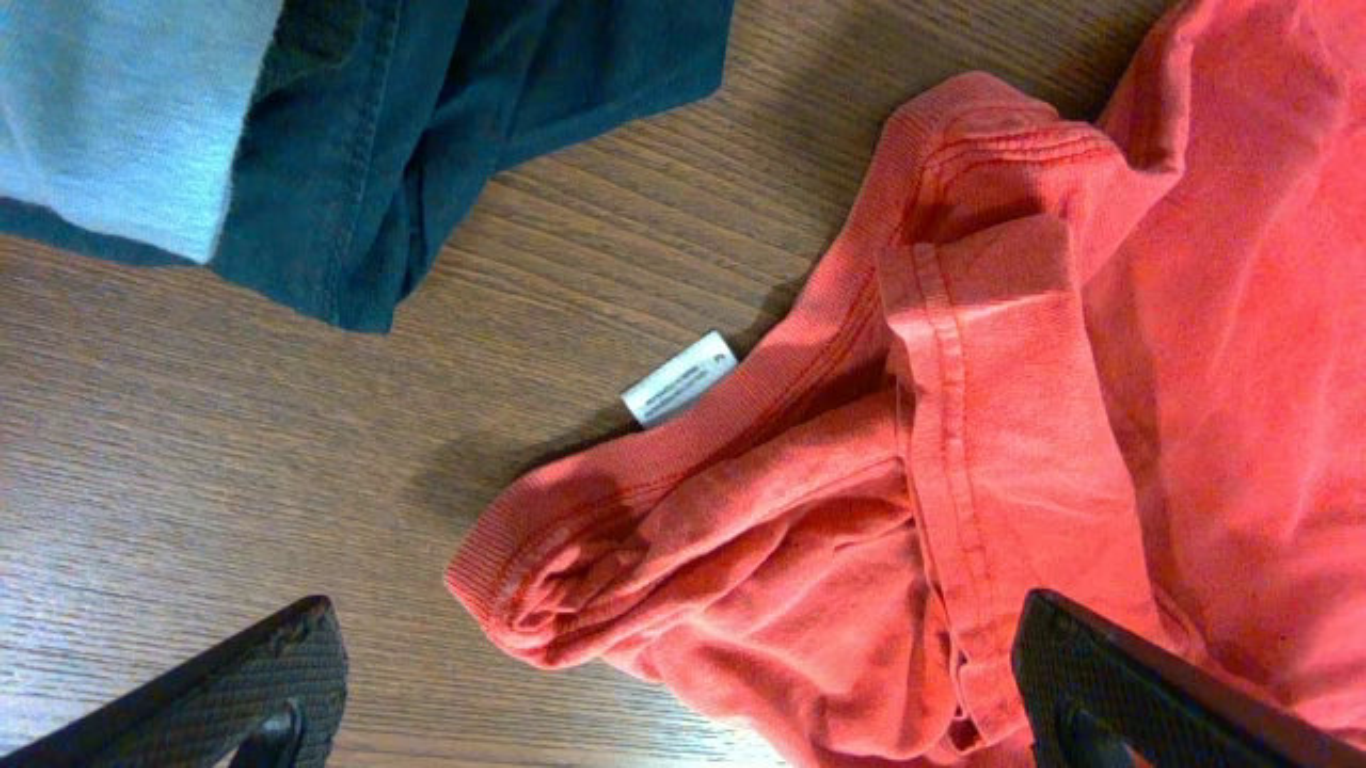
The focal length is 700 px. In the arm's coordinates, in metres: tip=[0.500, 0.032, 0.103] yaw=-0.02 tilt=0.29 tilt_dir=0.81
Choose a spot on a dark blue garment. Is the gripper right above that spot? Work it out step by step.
Dark blue garment: pixel (472, 84)
Where the gripper would land: (609, 412)
Gap right in the image ≈ -0.030 m
Gap up in the image ≈ 0.081 m
Image right, in the arm's axes = (cos(yaw), sin(yaw)) = (cos(-0.02), sin(-0.02)) = (1.000, -0.020)
Image up, in the arm's axes = (-sin(yaw), cos(yaw)) = (0.020, 1.000)
Move = gap right * image right + gap up * image up = -0.030 * (1.000, -0.020) + 0.081 * (0.020, 1.000) = (-0.028, 0.082) m
Goal = tip + move = (0.500, 0.032) + (-0.028, 0.082) = (0.472, 0.114) m
Distance to move = sqrt((-0.028)^2 + 0.082^2) = 0.087 m
Lined up (within 0.02 m)? 0.087 >= 0.02, so no
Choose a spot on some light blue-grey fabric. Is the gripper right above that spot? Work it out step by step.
Light blue-grey fabric: pixel (131, 73)
Where the gripper would land: (609, 412)
Gap right in the image ≈ -0.074 m
Gap up in the image ≈ 0.075 m
Image right, in the arm's axes = (cos(yaw), sin(yaw)) = (cos(-0.02), sin(-0.02)) = (1.000, -0.020)
Image up, in the arm's axes = (-sin(yaw), cos(yaw)) = (0.020, 1.000)
Move = gap right * image right + gap up * image up = -0.074 * (1.000, -0.020) + 0.075 * (0.020, 1.000) = (-0.072, 0.076) m
Goal = tip + move = (0.500, 0.032) + (-0.072, 0.076) = (0.428, 0.108) m
Distance to move = sqrt((-0.072)^2 + 0.076^2) = 0.105 m
Lined up (within 0.02 m)? 0.105 >= 0.02, so no
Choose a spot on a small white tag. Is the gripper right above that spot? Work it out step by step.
Small white tag: pixel (662, 395)
Where the gripper would land: (609, 412)
Gap right in the image ≈ 0.015 m
Gap up in the image ≈ 0.004 m
Image right, in the arm's axes = (cos(yaw), sin(yaw)) = (cos(-0.02), sin(-0.02)) = (1.000, -0.020)
Image up, in the arm's axes = (-sin(yaw), cos(yaw)) = (0.020, 1.000)
Move = gap right * image right + gap up * image up = 0.015 * (1.000, -0.020) + 0.004 * (0.020, 1.000) = (0.015, 0.004) m
Goal = tip + move = (0.500, 0.032) + (0.015, 0.004) = (0.515, 0.036) m
Distance to move = sqrt(0.015^2 + 0.004^2) = 0.016 m
Lined up (within 0.02 m)? 0.016 < 0.02, so yes
